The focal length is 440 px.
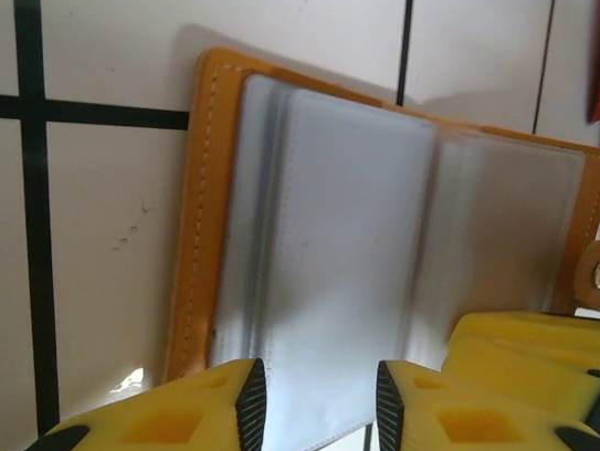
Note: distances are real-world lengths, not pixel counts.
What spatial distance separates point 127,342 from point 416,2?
0.125 m

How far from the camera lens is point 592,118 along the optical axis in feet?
0.778

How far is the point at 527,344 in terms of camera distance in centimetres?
11.6

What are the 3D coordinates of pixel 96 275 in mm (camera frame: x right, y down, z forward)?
(-41, 10, 90)

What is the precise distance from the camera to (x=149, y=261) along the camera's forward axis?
9.6 cm

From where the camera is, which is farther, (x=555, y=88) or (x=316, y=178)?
(x=555, y=88)

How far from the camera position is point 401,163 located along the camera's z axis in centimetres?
12.3

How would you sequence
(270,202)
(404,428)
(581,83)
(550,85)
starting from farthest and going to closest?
(581,83), (550,85), (270,202), (404,428)

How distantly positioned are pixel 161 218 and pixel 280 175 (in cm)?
2.8

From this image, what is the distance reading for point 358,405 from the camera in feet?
0.446

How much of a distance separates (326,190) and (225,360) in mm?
47

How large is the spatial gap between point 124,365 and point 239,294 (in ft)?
0.095

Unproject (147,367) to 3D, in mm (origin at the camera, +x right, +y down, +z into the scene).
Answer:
(-35, 32, 100)

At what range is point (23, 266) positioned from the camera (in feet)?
0.267

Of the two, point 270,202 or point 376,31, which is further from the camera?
point 376,31

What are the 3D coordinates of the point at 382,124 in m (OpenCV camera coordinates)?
(0.022, -0.027, 0.115)

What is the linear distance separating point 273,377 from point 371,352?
0.121 feet

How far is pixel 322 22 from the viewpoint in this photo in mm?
112

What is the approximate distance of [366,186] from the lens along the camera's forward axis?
0.381 feet

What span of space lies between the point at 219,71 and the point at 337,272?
0.189 feet

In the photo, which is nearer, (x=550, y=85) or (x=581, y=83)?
(x=550, y=85)

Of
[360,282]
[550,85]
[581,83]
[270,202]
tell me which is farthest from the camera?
[581,83]

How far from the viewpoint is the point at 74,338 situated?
8.9 cm
